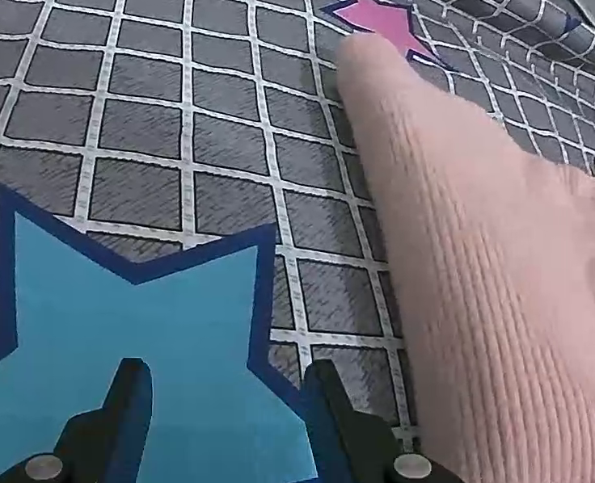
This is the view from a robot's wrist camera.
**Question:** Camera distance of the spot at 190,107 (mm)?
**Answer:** About 234 mm

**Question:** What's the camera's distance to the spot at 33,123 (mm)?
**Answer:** About 191 mm

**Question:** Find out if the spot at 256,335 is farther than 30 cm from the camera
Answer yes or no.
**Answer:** No

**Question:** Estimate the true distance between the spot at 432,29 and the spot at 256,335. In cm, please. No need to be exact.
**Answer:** About 36 cm

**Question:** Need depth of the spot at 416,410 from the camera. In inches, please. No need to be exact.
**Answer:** About 7 in

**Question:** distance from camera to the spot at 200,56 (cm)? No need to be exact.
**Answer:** About 26 cm

